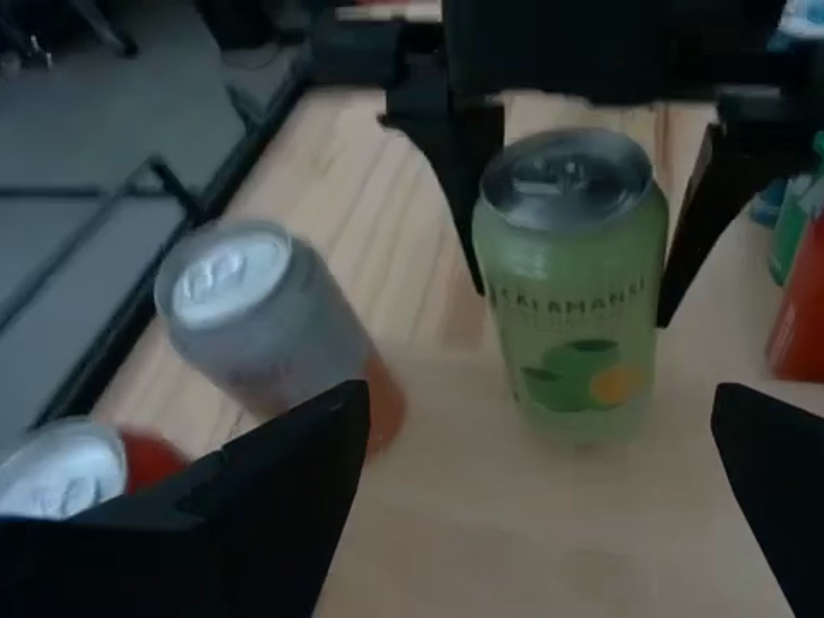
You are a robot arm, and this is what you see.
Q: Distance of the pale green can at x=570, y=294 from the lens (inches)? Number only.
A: 7
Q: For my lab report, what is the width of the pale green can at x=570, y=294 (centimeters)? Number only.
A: 6
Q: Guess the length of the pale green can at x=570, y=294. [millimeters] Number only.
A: 113
